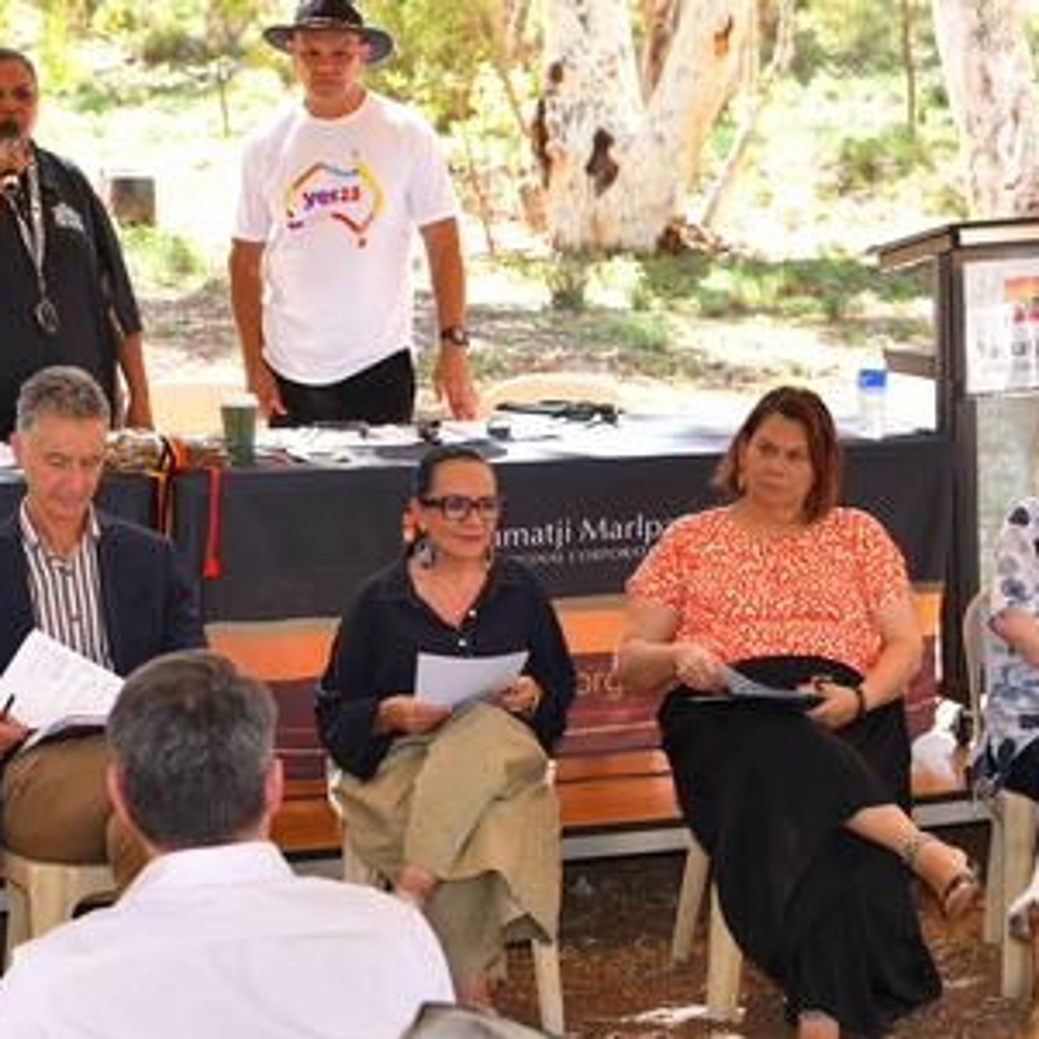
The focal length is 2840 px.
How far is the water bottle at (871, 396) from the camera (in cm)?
652.7
